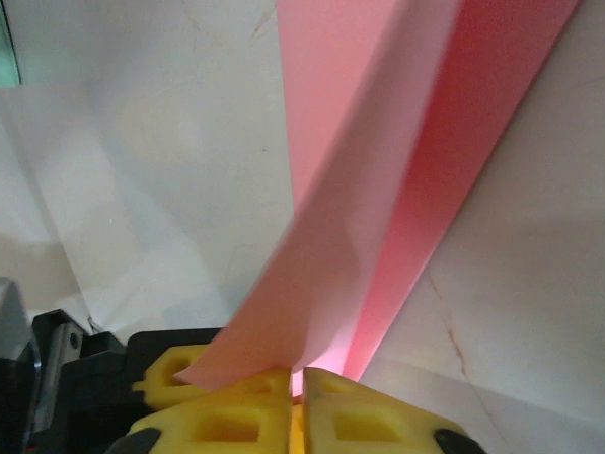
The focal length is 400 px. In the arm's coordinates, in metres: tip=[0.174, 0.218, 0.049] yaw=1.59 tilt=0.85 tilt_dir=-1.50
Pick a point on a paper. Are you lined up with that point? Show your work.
Paper: pixel (375, 203)
Going straight down, the gripper lands at: (395, 318)
Error right in the image ≈ -0.003 m
Error up in the image ≈ 0.038 m
Image right, in the arm's axes = (cos(yaw), sin(yaw)) = (cos(1.59), sin(1.59)) = (-0.019, 1.000)
Image up, in the arm's axes = (-sin(yaw), cos(yaw)) = (-1.000, -0.019)
Move = error right × image right + error up × image up = -0.003 × (-0.019, 1.000) + 0.038 × (-1.000, -0.019) = (-0.038, -0.004) m
Goal = tip + move = (0.174, 0.218) + (-0.038, -0.004) = (0.136, 0.214) m
Distance to move = √((-0.038)² + (-0.004)²) = 0.038 m
Lined up (within 0.02 m)? 0.038 ≥ 0.02, so no
